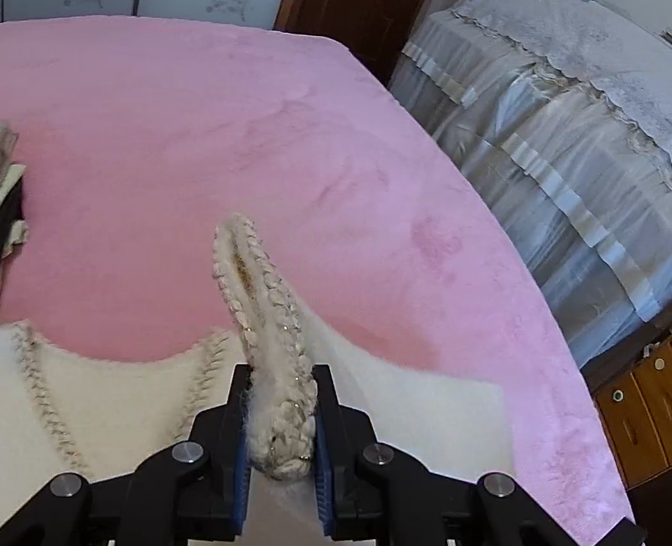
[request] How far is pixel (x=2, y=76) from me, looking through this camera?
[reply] Roughly 0.54 metres.
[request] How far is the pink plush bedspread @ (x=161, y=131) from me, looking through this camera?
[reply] Roughly 0.57 metres.
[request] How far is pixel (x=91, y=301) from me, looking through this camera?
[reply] Roughly 0.34 metres.
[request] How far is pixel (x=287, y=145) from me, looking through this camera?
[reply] Roughly 0.65 metres.
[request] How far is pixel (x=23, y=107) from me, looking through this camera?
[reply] Roughly 0.50 metres.
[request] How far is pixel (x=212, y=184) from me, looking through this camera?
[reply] Roughly 0.52 metres.
